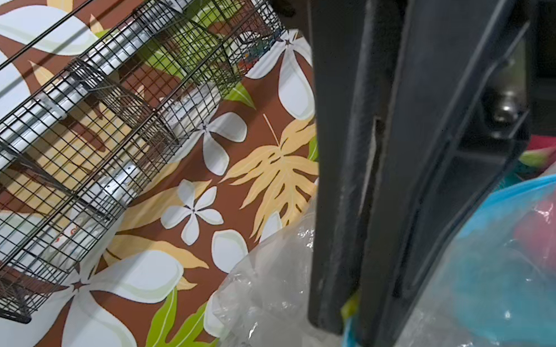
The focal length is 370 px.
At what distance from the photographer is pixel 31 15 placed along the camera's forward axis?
512 millimetres

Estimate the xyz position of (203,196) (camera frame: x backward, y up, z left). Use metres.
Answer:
(-0.651, -0.037, 0.116)

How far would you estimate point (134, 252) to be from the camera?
1.944 feet

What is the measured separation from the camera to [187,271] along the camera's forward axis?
63.8cm

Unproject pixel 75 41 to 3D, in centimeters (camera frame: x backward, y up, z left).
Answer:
(-53.8, 15.7, 25.1)

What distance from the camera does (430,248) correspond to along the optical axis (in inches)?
3.50

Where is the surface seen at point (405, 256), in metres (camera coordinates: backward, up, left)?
(-0.078, -0.017, -0.028)

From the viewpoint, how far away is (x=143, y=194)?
596mm

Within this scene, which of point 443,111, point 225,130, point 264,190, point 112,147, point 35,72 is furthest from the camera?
point 264,190

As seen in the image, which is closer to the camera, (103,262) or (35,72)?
(35,72)

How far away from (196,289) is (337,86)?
614 mm

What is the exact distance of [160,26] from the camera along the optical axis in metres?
0.566

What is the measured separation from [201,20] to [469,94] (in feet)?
2.033

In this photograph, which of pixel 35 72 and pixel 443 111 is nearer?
pixel 443 111

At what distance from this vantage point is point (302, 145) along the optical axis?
0.763 metres

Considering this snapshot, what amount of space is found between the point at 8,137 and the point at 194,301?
1.090ft

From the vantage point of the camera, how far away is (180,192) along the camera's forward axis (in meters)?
0.628

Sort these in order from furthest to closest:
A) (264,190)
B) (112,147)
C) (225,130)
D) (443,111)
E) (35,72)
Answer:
(264,190), (225,130), (112,147), (35,72), (443,111)

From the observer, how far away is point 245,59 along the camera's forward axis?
543mm

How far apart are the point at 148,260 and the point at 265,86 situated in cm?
33.9

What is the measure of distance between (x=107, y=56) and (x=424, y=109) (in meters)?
0.533

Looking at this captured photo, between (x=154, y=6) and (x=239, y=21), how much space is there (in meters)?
0.154

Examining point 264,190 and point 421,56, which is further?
point 264,190
